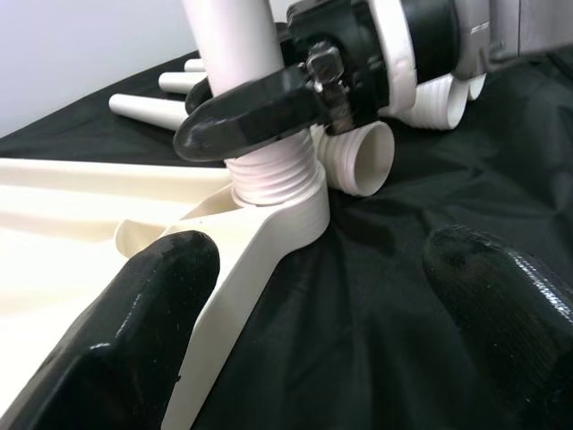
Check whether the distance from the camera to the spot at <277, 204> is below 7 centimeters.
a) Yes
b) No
b
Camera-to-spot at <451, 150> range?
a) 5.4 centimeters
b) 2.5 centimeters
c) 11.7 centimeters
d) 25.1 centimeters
d
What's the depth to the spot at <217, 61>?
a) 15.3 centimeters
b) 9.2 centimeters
a
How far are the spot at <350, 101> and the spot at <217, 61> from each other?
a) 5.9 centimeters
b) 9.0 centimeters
a
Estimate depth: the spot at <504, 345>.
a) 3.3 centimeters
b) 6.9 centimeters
b
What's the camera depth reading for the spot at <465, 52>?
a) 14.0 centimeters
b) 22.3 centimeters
a
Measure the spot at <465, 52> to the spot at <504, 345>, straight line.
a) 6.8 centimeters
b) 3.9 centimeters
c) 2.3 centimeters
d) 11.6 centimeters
d
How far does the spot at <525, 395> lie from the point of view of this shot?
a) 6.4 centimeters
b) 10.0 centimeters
a
